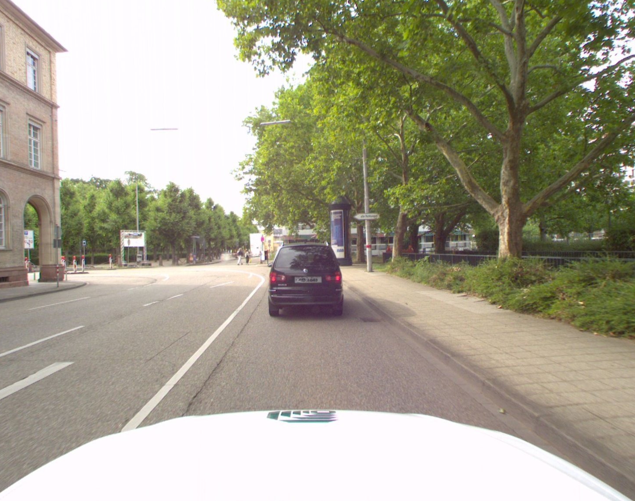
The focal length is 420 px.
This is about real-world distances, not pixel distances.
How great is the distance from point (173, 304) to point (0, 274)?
40.7ft

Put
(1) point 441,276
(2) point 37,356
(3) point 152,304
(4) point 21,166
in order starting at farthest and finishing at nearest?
(4) point 21,166
(1) point 441,276
(3) point 152,304
(2) point 37,356

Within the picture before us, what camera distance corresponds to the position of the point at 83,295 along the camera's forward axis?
1594 centimetres

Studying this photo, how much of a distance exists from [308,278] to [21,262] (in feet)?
60.6

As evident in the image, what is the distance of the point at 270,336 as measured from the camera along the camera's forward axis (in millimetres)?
7538

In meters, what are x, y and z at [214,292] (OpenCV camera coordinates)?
(-3.89, 1.52, 15.59)

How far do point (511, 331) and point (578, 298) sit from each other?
1292mm

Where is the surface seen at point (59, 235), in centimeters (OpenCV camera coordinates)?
(-1221, -69, 1933)

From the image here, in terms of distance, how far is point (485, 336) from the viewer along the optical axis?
667 cm

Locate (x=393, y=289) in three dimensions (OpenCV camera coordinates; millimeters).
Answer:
(2434, 1265, 13972)

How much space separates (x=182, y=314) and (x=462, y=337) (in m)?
6.57

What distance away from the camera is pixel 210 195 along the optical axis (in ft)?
229

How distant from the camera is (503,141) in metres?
10.8

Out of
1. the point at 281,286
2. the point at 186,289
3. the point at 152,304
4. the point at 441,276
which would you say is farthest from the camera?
the point at 186,289

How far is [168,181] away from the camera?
48500mm

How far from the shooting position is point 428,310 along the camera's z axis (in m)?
9.40

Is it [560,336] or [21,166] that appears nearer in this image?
[560,336]

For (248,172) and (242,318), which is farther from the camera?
(248,172)

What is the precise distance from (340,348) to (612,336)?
391cm

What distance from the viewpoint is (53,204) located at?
23295mm

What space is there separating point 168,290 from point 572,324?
13825 mm

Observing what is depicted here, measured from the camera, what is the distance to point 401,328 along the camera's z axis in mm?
8125

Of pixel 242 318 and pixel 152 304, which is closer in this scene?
pixel 242 318
